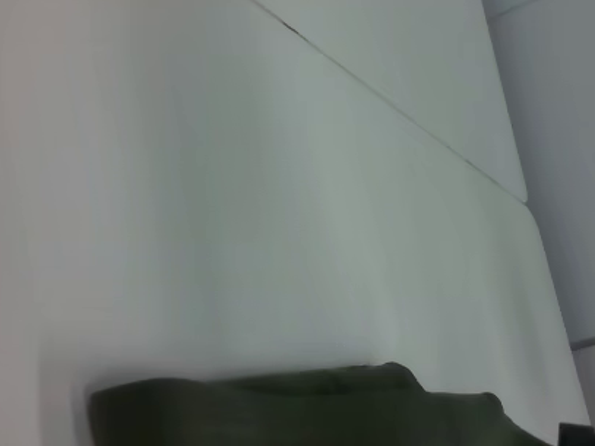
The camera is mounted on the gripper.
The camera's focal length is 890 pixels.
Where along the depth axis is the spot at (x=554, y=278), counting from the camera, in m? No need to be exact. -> 0.89 m.
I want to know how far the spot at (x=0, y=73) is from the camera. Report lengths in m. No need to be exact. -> It's about 0.31 m away.
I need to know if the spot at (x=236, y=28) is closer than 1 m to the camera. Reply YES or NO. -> YES
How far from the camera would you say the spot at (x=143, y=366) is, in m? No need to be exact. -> The depth is 0.32 m.
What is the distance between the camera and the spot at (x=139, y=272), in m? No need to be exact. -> It's about 0.34 m away.
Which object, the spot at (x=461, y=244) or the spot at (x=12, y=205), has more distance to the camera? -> It would be the spot at (x=461, y=244).
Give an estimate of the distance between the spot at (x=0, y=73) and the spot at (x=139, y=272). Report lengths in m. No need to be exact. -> They're about 0.09 m apart.
